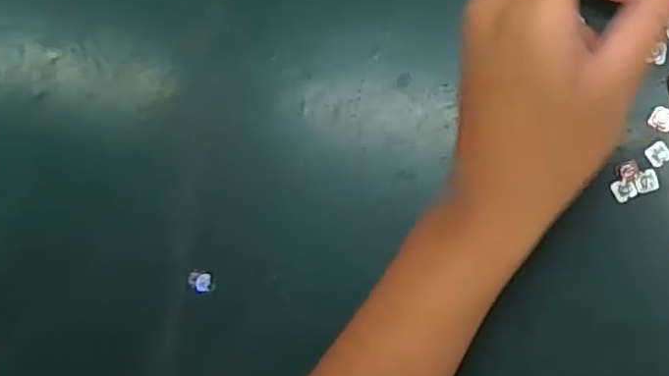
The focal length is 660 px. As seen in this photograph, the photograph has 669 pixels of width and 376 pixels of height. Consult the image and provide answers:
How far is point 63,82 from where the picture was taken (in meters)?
0.384

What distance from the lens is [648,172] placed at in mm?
275

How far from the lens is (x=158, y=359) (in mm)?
368

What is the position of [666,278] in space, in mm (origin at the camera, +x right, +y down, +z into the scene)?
(150, 41, 274)

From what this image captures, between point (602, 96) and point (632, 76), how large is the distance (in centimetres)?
1.3

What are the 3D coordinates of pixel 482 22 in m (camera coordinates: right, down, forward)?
(0.053, -0.059, 0.225)

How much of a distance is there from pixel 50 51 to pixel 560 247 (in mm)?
286

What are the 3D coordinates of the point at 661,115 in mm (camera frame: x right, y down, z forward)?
(148, -33, 272)

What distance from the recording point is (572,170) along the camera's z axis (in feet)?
0.758

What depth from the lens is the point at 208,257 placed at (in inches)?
14.21

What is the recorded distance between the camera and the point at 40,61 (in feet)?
1.289

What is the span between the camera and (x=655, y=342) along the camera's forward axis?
0.915 feet

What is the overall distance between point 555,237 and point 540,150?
0.083 metres

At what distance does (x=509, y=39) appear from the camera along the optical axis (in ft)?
0.707

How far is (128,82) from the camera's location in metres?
0.371
